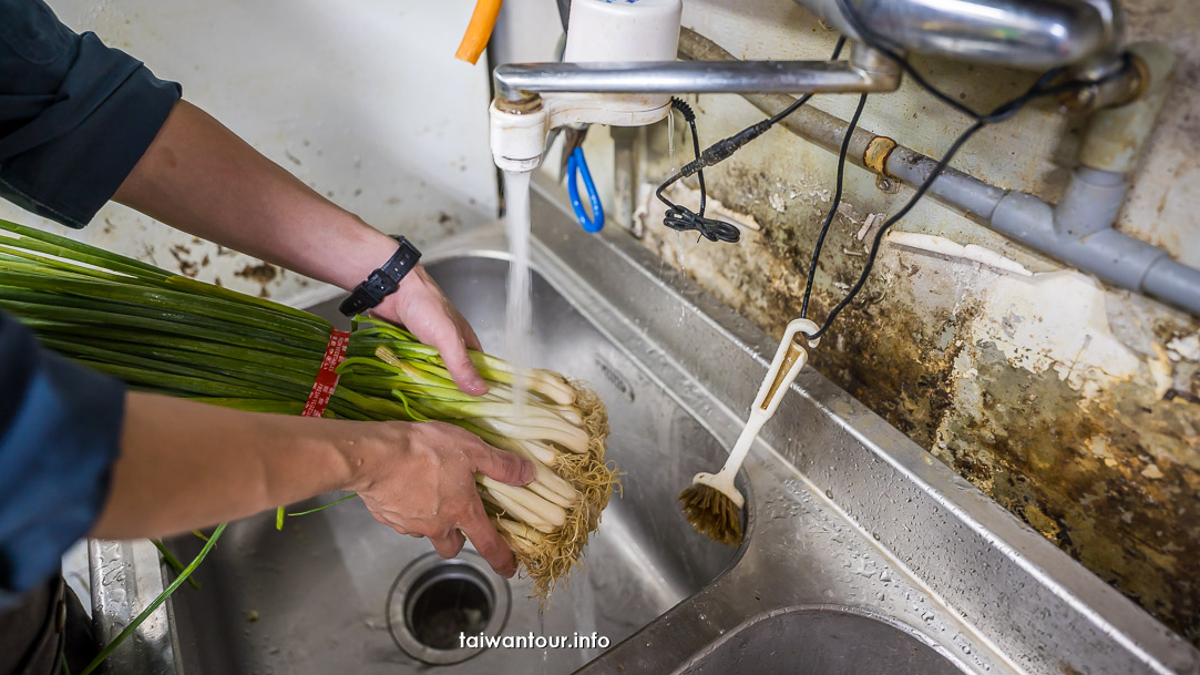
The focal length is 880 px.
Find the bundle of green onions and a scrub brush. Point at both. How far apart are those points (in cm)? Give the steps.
Bundle of green onions: pixel (287, 368), depth ≈ 65.1 cm
Scrub brush: pixel (719, 488), depth ≈ 64.4 cm
Offset across the image ≈ 32.9 cm
Depth offset = 65.1 − 64.4 = 0.7 cm
Distance = √(offset across the image² + depth offset²) = √(32.9² + 0.7²) = 32.9 cm
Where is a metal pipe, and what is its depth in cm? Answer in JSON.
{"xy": [686, 77], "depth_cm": 45.2}
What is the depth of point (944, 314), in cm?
59.5
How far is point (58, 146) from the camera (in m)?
0.576
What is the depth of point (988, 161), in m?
0.542
